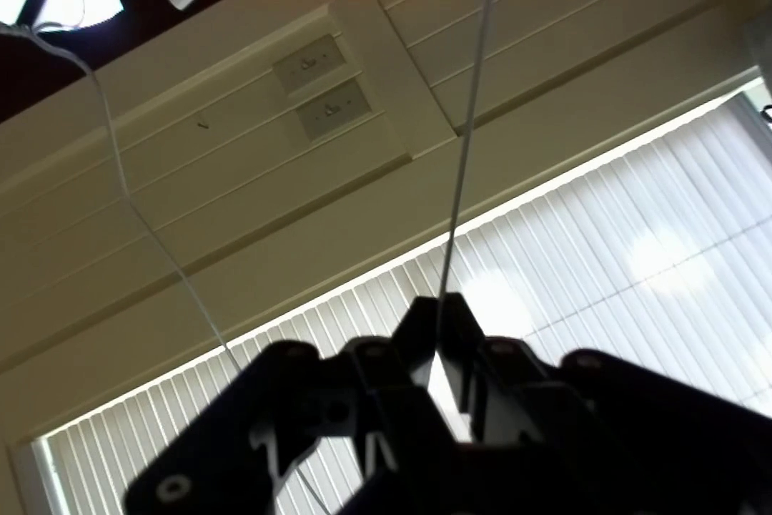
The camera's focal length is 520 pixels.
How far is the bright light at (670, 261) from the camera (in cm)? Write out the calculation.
Real size ~ 8.6 cm
Opposite edges: (648, 286), (688, 243)
Apparent size = sqrt((688 - 648)**2 + (286 - 243)**2) = 59 px
Distance from the camera = focal length * real size / apparent size = 520 * 8.6 / 59 = 75.8 cm
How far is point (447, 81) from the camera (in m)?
0.847
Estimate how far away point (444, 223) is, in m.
0.800
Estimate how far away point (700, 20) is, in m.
0.777
